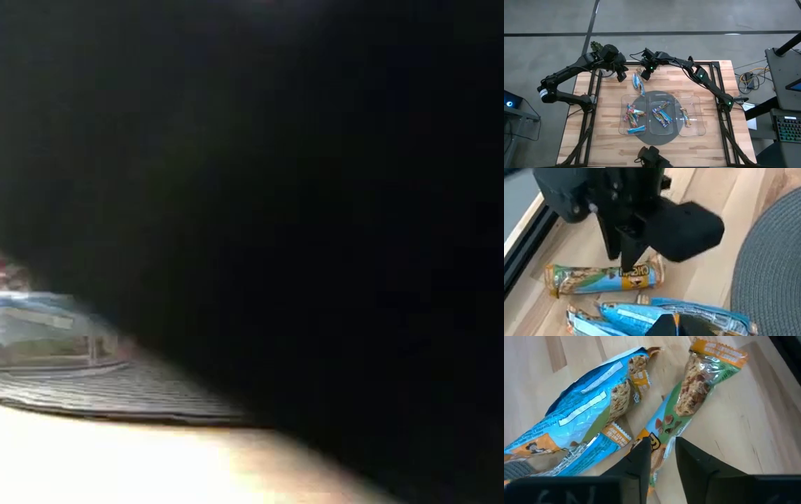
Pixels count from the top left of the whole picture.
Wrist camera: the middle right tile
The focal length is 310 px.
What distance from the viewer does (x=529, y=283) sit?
1.170ft

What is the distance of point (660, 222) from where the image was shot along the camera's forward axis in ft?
0.781

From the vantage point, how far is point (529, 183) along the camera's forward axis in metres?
1.407

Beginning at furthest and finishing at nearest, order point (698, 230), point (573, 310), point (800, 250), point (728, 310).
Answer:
point (800, 250) → point (728, 310) → point (573, 310) → point (698, 230)

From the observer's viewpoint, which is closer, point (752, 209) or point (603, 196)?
point (603, 196)

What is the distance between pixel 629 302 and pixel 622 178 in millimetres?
159

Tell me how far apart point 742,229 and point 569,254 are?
0.216 metres

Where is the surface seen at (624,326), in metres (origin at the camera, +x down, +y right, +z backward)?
(0.076, -0.029, -0.309)

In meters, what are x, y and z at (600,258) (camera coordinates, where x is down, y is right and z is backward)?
(0.008, -0.063, -0.371)

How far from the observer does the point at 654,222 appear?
241 mm

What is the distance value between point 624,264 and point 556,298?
0.094 metres

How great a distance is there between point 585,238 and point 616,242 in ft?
0.226

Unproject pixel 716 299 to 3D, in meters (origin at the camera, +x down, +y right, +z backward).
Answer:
(0.055, 0.073, -0.355)

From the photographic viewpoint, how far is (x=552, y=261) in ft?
1.207

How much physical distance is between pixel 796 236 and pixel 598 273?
0.248 metres

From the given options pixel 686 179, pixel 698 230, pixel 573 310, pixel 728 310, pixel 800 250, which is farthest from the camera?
pixel 686 179

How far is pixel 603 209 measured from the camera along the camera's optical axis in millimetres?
243

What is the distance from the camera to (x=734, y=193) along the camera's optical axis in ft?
1.361

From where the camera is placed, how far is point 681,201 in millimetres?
407

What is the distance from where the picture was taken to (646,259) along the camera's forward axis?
0.371 m

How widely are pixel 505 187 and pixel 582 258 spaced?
1212 mm

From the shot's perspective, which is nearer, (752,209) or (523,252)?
(523,252)
